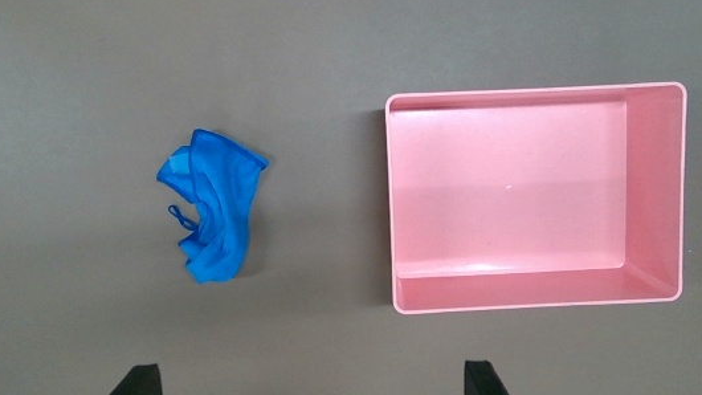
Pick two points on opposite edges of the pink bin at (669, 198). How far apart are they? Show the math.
True span ≈ 32.9 cm
Edges: (389, 204), (682, 191)
Span in the image = √((682 − 389)² + (204 − 191)²) = 293 px
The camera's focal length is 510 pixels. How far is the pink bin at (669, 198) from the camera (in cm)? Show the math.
Depth = focal length × true span ÷ span in the image = 510 × 32.9 ÷ 293 = 57.3 cm
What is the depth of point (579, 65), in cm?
63.0
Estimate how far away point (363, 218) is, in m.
0.657
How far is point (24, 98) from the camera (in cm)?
64.5
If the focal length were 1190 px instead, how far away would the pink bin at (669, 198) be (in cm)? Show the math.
Depth = focal length × true span ÷ span in the image = 1190 × 32.9 ÷ 293 = 133.6 cm
